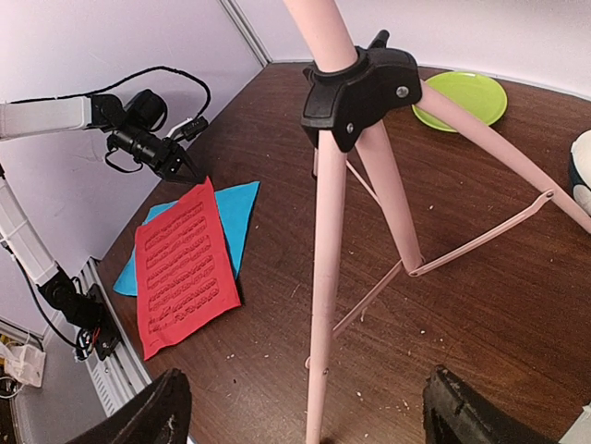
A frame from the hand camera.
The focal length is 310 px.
The estimated depth of the spot at pixel <294, 296> from the camera is 38 cm.
The spot at pixel <119, 13> has a depth from the camera of 52 cm.
The z-distance from the camera to the spot at pixel <66, 281> is 44 cm.
In the depth comparison of the spot at pixel <431, 199> and the spot at pixel <184, 186>, the closer one is the spot at pixel <431, 199>.
Comparing the spot at pixel <107, 334> and the spot at pixel <312, 381>, the more distant object is the spot at pixel <107, 334>.
Between the spot at pixel <312, 381> and the spot at pixel <66, 281>, the distance is 49 cm.
In the real scene, the spot at pixel <184, 186> and the spot at pixel <119, 13> are separated by 44 cm, point to point.
